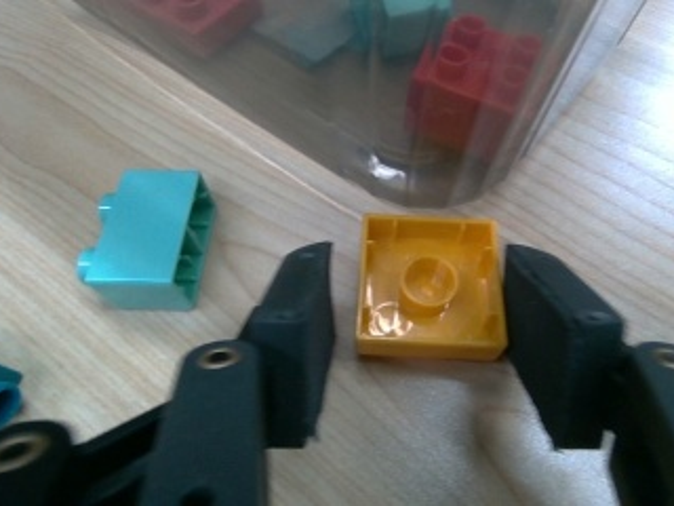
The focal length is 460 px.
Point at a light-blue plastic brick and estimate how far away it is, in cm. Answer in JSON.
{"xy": [140, 268], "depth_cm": 10.0}
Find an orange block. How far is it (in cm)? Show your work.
Location: (432, 310)
Opposite edges: (360, 284), (499, 290)
Size in the image = sqrt((499 - 360)^2 + (290 - 284)^2) = 139 px
Actual size: about 2.8 cm
Distance from the camera = focal length * actual size / size in the image = 460 * 2.8 / 139 = 9.3 cm
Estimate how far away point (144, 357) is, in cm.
10.6
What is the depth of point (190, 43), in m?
0.143
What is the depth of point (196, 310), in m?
0.112
